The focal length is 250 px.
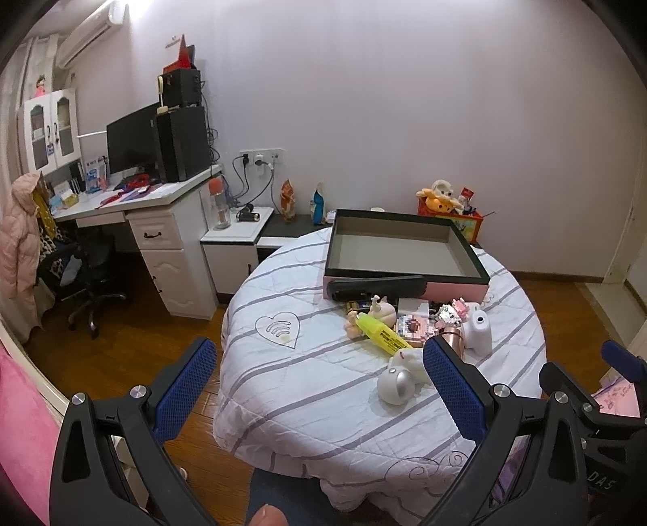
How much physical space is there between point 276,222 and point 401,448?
124.9 centimetres

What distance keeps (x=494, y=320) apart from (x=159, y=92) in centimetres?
145.5

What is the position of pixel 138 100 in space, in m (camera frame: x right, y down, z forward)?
(-1.162, -1.078, 1.024)

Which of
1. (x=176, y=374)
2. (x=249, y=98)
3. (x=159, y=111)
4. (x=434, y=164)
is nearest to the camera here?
(x=176, y=374)

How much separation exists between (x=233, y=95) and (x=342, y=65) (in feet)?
1.941

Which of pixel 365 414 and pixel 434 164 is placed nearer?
pixel 365 414

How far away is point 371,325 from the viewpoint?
12.02 inches

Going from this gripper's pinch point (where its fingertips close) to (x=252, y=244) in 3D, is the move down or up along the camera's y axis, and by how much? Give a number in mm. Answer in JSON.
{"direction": "up", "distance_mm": 134}

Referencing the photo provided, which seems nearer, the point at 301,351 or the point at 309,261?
the point at 301,351

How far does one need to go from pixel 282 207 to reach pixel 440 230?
931mm

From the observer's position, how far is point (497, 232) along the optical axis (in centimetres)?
133.7

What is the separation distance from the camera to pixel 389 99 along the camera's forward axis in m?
1.013

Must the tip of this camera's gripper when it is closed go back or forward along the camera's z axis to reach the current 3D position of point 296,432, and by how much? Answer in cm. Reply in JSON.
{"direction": "forward", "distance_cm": 9.6}

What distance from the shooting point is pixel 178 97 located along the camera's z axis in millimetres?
826

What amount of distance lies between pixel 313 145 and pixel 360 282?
1.076m

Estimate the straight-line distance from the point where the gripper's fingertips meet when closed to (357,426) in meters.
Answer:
0.173

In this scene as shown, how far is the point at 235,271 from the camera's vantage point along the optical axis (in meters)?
1.232

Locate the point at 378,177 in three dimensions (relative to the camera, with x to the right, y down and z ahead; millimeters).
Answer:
(334, -484, 1267)

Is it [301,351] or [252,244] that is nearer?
[301,351]

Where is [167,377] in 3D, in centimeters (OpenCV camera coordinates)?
(-5.4, 4.0, 7.2)

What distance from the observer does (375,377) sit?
0.906ft

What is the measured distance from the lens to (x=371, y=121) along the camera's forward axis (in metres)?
1.098

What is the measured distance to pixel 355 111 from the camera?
42.30 inches

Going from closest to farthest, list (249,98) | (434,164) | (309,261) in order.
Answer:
1. (309,261)
2. (249,98)
3. (434,164)

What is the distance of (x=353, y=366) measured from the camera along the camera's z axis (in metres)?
0.291

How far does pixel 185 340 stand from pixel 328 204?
1.097m

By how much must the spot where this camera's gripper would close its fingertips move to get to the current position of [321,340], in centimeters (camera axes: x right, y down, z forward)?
(0.6, 6.5, 19.6)
